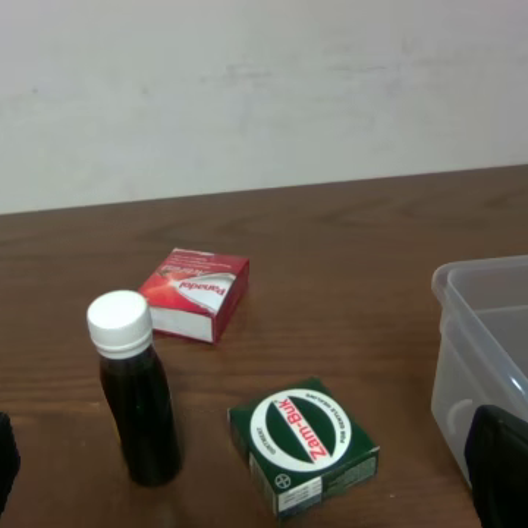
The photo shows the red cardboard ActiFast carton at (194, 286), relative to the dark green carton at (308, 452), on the left.
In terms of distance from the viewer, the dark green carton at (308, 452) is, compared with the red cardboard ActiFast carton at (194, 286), closer.
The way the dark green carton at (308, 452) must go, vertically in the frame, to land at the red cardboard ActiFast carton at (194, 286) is up.
